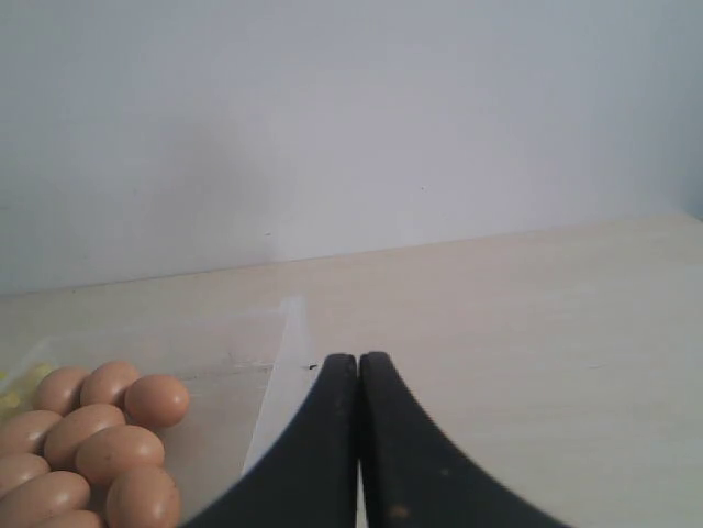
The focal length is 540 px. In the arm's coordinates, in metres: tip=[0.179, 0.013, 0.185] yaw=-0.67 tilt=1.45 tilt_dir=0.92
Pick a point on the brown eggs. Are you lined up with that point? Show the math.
Brown eggs: pixel (99, 435)
Going straight down, the gripper lands: below the image
Error right in the image ≈ -0.193 m
Error up in the image ≈ 0.186 m
Image right, in the arm's axes = (cos(yaw), sin(yaw)) = (cos(-0.67), sin(-0.67)) = (0.784, -0.621)
Image up, in the arm's axes = (-sin(yaw), cos(yaw)) = (0.621, 0.784)
Move = error right * image right + error up * image up = -0.193 * (0.784, -0.621) + 0.186 * (0.621, 0.784) = (-0.036, 0.266) m
Goal = tip + move = (0.179, 0.013) + (-0.036, 0.266) = (0.143, 0.279) m
Distance to move = sqrt((-0.036)^2 + 0.266^2) = 0.268 m
Lined up (within 0.02 m)? 0.268 >= 0.02, so no
